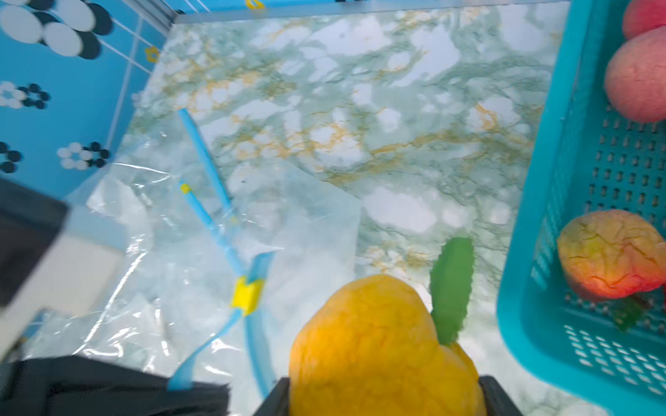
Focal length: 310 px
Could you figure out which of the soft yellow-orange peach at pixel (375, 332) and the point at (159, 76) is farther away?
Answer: point at (159, 76)
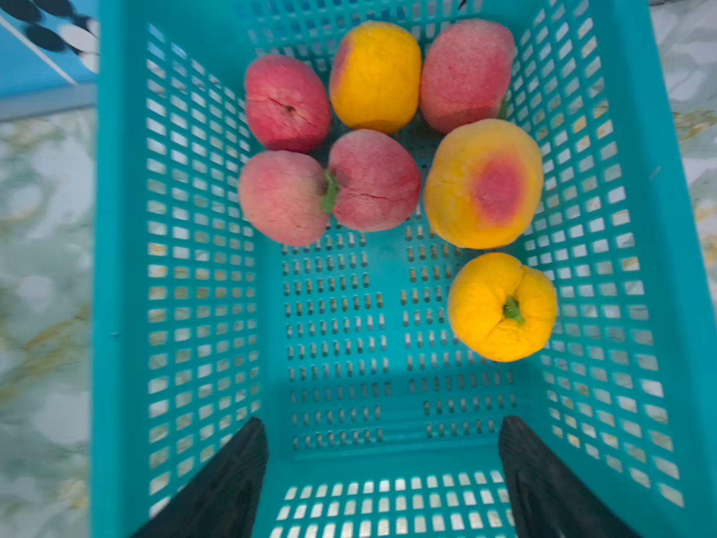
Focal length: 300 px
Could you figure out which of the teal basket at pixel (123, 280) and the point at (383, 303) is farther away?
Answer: point at (383, 303)
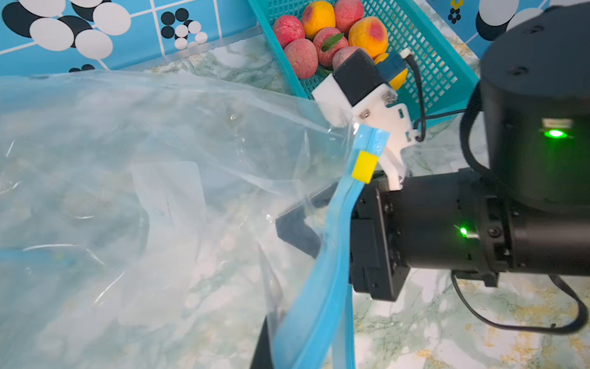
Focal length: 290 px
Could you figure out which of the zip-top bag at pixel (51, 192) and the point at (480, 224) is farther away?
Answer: zip-top bag at pixel (51, 192)
